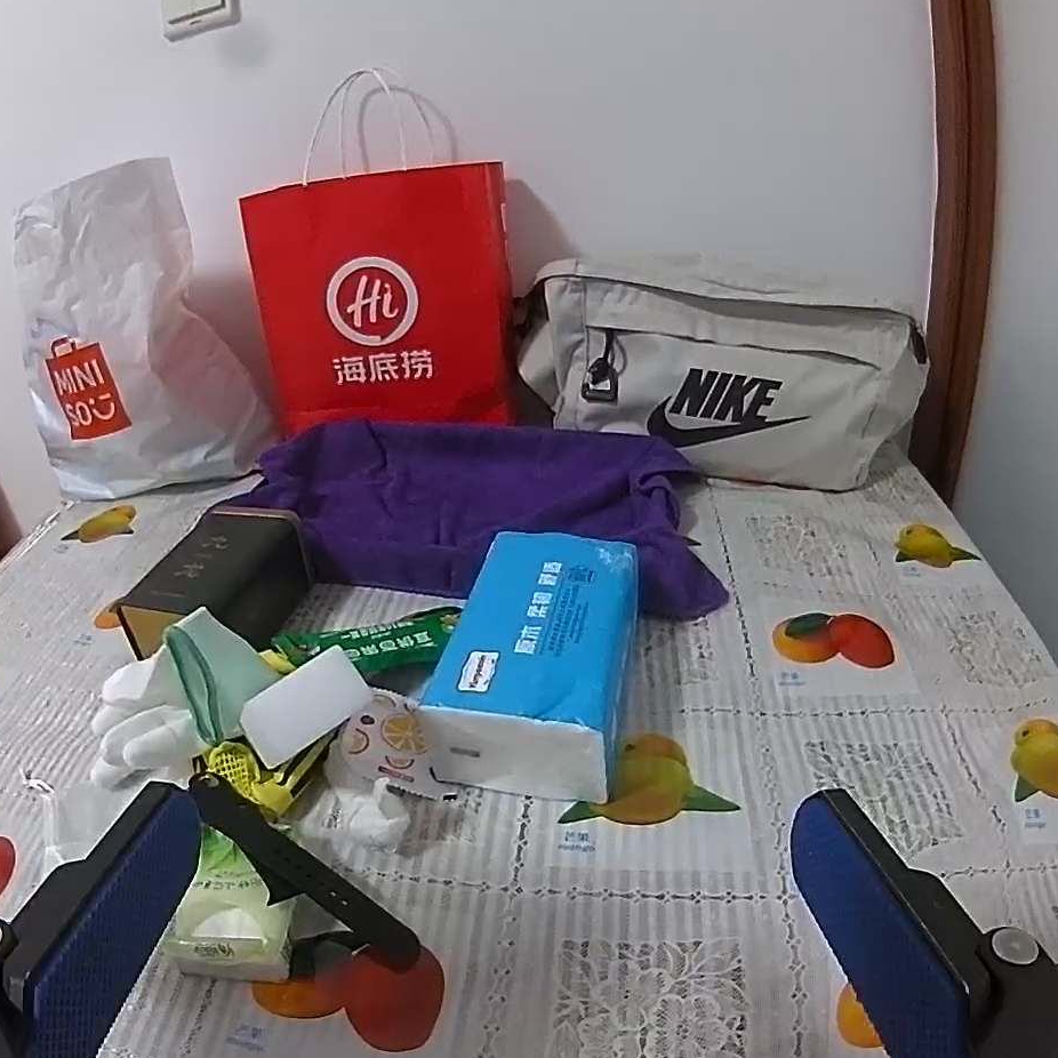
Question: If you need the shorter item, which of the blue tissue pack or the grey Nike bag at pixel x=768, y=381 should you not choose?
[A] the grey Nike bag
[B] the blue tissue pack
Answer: A

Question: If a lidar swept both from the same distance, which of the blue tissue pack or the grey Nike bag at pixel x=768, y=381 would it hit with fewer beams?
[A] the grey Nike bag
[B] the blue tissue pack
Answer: B

